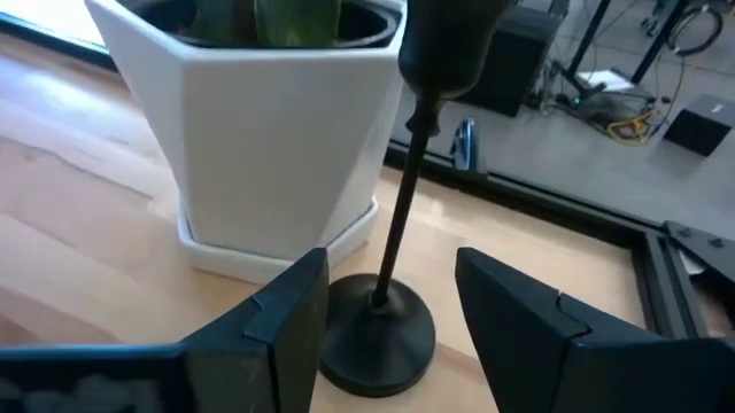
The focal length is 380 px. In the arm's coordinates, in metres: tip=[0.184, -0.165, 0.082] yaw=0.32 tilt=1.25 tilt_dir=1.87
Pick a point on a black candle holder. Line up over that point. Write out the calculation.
Black candle holder: pixel (395, 230)
Going straight down, the gripper lands: below the image
Offset right in the image ≈ 0.002 m
Offset up in the image ≈ 0.036 m
Image right, in the arm's axes = (cos(yaw), sin(yaw)) = (cos(0.32), sin(0.32)) = (0.949, 0.315)
Image up, in the arm's axes = (-sin(yaw), cos(yaw)) = (-0.315, 0.949)
Move = offset right × image right + offset up × image up = 0.002 × (0.949, 0.315) + 0.036 × (-0.315, 0.949) = (-0.009, 0.035) m
Goal = tip + move = (0.184, -0.165) + (-0.009, 0.035) = (0.175, -0.130) m
Length of the move = √((-0.009)² + 0.035²) = 0.036 m
Lined up before moving (within 0.02 m)? 0.036 ≥ 0.02, so no
